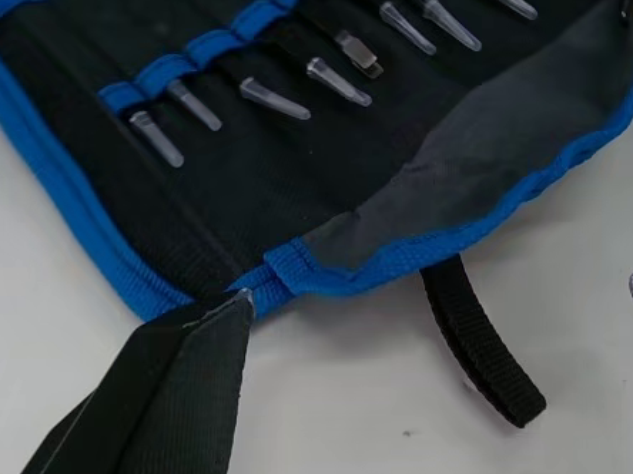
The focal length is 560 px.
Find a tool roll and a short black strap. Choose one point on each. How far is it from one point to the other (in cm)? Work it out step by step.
Tool roll: at (281, 101), depth ≈ 17.3 cm
Short black strap: at (484, 357), depth ≈ 13.1 cm
Gap across the image ≈ 9.0 cm
Depth gap = 17.3 − 13.1 = 4.2 cm
Total distance = √(gap across the image² + depth gap²) = √(9.0² + 4.2²) = 9.9 cm
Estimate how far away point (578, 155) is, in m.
0.144
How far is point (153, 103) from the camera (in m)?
0.174
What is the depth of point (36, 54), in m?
0.183
